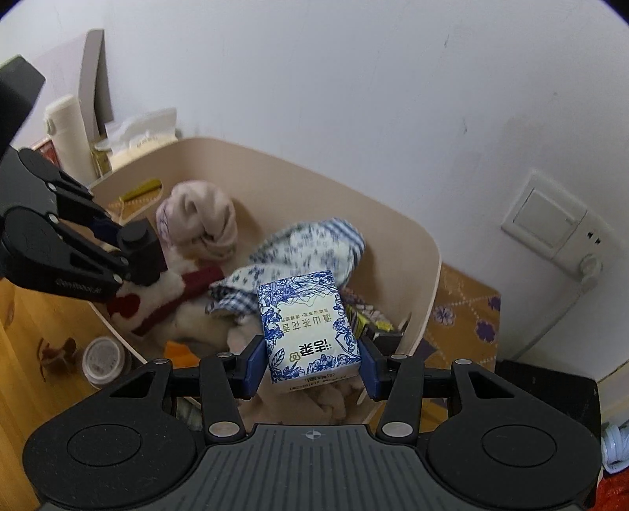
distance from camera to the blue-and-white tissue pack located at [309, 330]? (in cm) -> 13.1
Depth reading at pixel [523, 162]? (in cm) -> 23.0
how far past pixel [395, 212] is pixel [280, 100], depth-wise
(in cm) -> 9.8
